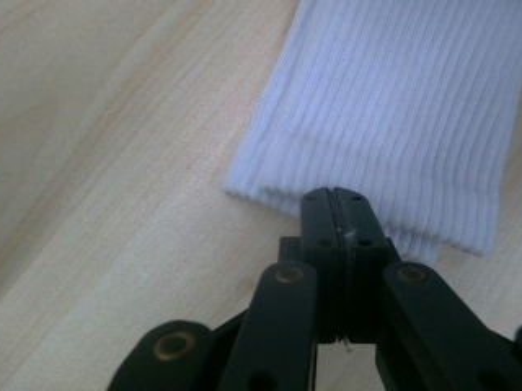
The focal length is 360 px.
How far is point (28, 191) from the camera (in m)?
0.114
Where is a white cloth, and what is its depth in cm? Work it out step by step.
Position in the image: (384, 116)
Edges: (270, 78), (509, 137)
Size in pixels = sqrt((509 - 270)^2 + (137 - 78)^2) = 246 px
True size: about 7.9 cm
Distance = focal length * true size / size in pixels = 360 * 7.9 / 246 = 11.6 cm
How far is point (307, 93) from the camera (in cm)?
10.9
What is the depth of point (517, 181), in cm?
12.5
